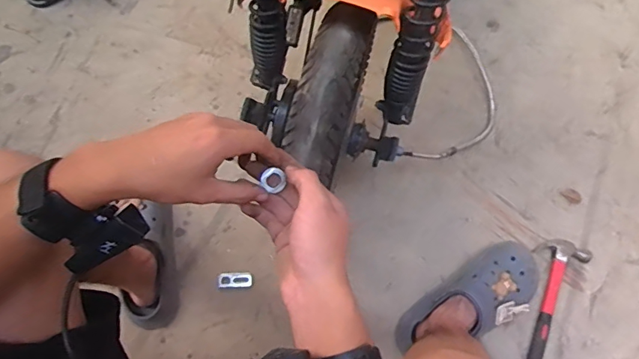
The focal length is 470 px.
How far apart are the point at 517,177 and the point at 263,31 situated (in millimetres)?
578

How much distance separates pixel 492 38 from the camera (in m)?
0.99

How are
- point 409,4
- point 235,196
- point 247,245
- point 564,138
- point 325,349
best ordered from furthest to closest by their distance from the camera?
point 564,138
point 247,245
point 409,4
point 235,196
point 325,349

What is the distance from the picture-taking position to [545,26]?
1.00 meters

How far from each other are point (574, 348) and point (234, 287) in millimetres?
607

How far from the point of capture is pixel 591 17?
1010 mm

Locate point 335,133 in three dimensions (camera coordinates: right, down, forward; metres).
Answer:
(0.018, -0.053, 0.541)

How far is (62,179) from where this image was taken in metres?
0.35

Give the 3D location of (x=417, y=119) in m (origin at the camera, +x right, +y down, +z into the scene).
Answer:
(0.198, -0.121, 0.953)

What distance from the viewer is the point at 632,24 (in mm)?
1007

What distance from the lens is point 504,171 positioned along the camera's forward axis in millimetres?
908

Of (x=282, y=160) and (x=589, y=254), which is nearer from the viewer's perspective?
(x=282, y=160)

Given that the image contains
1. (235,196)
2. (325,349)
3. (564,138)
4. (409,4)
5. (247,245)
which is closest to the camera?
(325,349)

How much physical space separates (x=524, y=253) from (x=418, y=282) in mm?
188

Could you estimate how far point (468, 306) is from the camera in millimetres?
755

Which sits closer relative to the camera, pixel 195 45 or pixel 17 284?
pixel 17 284

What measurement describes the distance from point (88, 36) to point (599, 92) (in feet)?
3.36

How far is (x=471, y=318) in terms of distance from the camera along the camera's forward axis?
74.2cm

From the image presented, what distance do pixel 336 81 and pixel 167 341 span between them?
0.55m

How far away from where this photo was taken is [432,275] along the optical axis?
0.86 metres

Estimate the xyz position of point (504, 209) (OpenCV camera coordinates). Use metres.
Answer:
(0.350, 0.056, 0.892)

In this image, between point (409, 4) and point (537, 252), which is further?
point (537, 252)

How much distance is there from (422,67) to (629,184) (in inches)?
23.44
